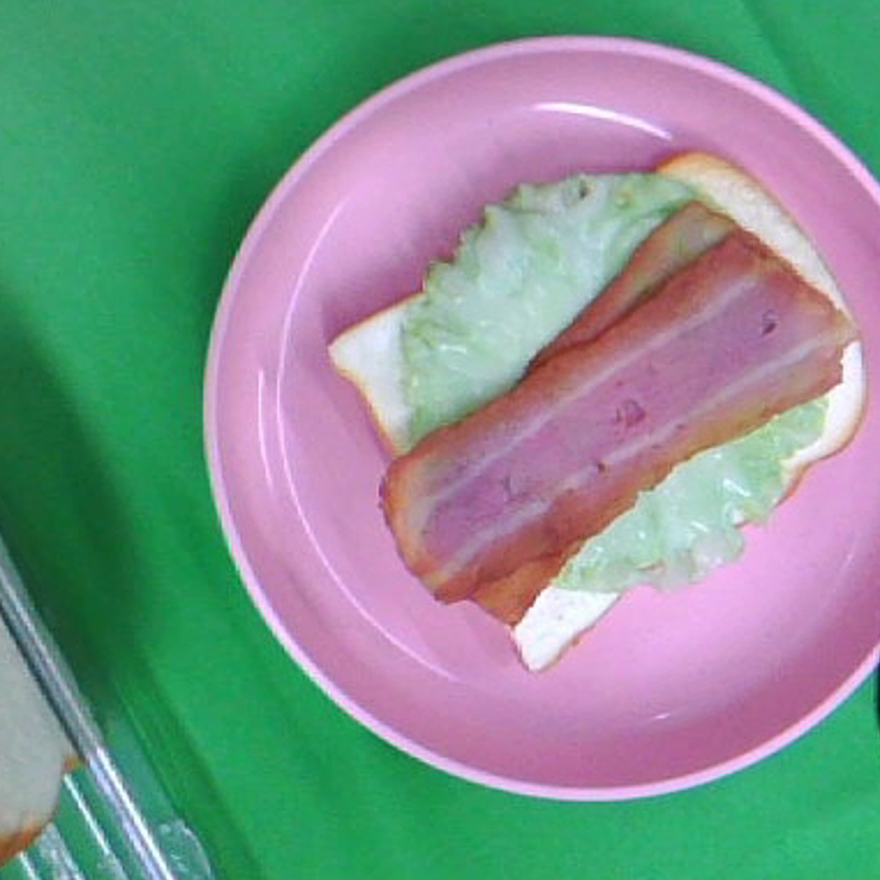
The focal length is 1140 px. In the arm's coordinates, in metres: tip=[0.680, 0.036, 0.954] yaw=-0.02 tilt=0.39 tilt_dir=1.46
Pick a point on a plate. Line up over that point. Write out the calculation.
Plate: at (703, 675)
Going straight down, the gripper lands at: (385, 467)
Offset right in the picture: about 0.094 m
Offset up in the picture: about -0.062 m
Picture right, in the arm's axes = (cos(yaw), sin(yaw)) = (cos(-0.02), sin(-0.02)) = (1.000, -0.020)
Picture up, in the arm's axes = (-sin(yaw), cos(yaw)) = (0.020, 1.000)
Move = offset right * picture right + offset up * picture up = 0.094 * (1.000, -0.020) + (-0.062) * (0.020, 1.000) = (0.093, -0.064) m
Goal = tip + move = (0.680, 0.036) + (0.093, -0.064) = (0.773, -0.028) m
Distance to move = sqrt(0.093^2 + (-0.064)^2) = 0.113 m
Lined up already (within 0.02 m)? 0.113 >= 0.02, so no
